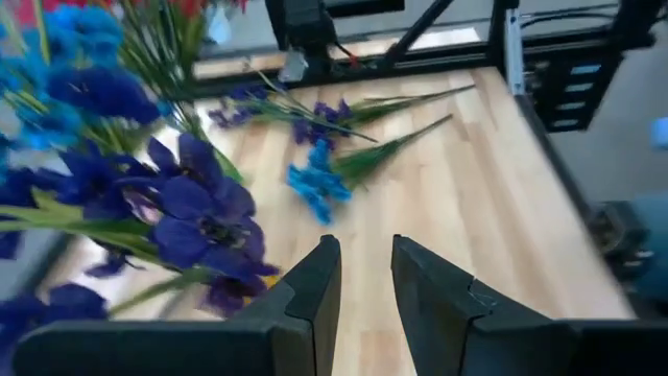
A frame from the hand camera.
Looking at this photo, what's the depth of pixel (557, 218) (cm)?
42.0 centimetres
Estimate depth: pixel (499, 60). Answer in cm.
65.0 centimetres
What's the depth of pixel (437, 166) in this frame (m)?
0.513 metres
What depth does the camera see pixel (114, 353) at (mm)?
35 millimetres
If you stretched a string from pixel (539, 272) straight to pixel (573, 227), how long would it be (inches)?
3.2 inches
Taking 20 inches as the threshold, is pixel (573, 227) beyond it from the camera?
no
